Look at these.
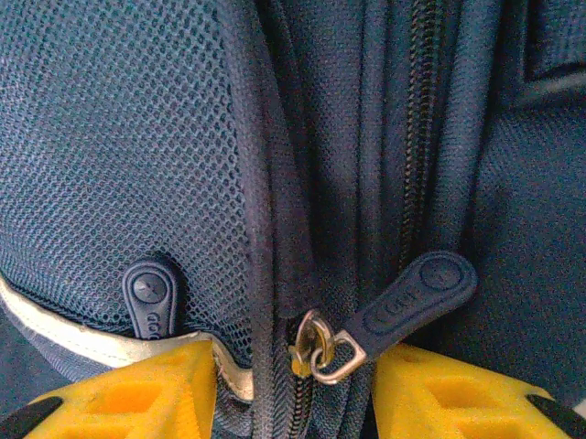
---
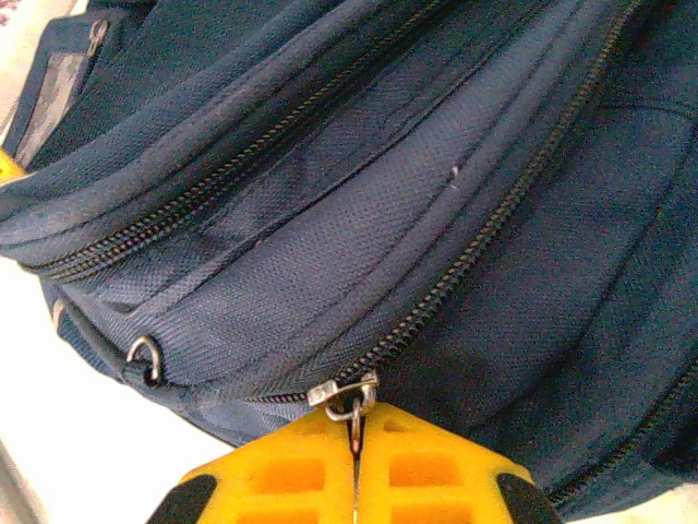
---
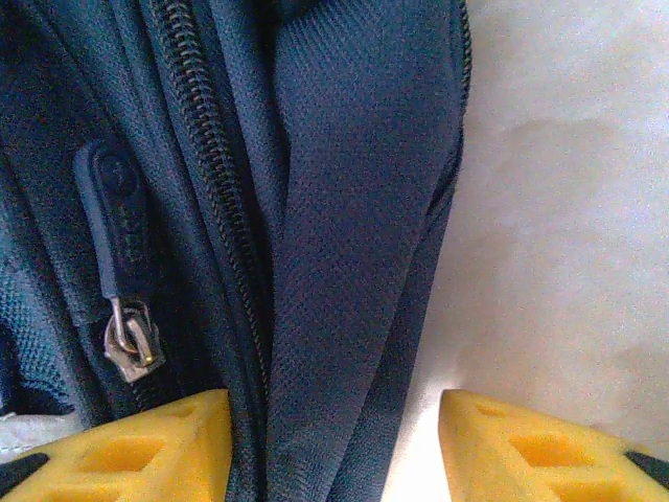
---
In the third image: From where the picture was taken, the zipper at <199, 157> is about 83 millimetres away.
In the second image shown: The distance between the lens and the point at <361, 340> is 86 millimetres.
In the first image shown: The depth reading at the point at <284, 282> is 77 millimetres.
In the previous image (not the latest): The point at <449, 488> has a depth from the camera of 61 millimetres.
